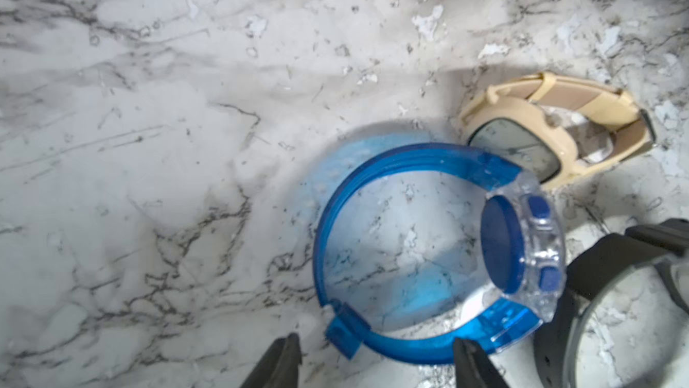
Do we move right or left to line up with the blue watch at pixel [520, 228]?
Right.
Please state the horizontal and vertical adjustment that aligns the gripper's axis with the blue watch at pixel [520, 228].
Right 4.3 cm, up 2.5 cm.
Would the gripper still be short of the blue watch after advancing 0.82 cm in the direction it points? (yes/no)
Yes.
